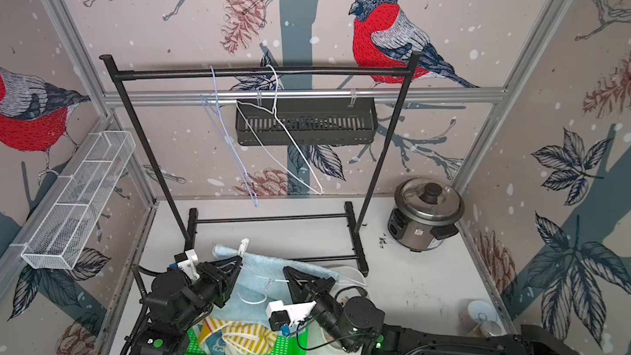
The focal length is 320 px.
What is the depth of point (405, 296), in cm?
96.6
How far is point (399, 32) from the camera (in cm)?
85.3
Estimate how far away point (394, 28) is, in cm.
84.3
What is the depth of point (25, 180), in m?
0.704
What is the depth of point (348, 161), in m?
1.169
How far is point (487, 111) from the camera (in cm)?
99.6
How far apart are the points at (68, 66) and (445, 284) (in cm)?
124.9
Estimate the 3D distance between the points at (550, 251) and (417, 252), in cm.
35.3
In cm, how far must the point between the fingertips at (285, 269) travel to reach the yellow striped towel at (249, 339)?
26.0
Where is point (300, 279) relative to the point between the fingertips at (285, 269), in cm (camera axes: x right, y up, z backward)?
3.2, -2.1, 0.6
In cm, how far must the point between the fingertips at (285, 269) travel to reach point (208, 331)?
29.5
